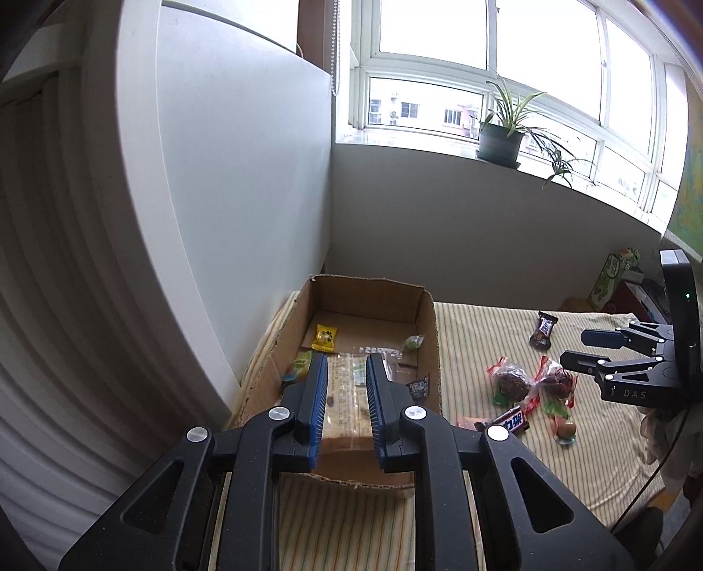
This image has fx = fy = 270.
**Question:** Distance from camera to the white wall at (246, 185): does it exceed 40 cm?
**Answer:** no

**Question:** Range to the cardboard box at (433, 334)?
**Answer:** 29.9 cm

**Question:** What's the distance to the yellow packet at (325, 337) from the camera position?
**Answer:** 34.3 cm

